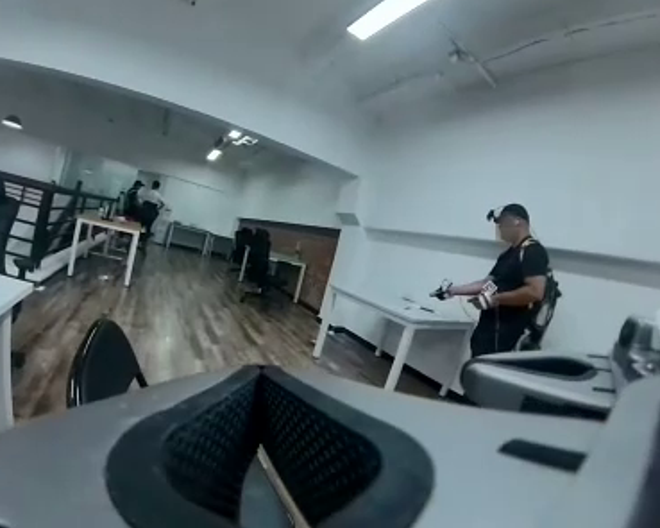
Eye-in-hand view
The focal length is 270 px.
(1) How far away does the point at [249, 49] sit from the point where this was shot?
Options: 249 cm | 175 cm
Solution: 249 cm
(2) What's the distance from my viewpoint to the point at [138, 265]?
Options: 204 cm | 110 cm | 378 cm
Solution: 378 cm
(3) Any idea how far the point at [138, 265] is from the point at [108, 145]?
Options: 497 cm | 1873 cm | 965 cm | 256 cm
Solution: 256 cm
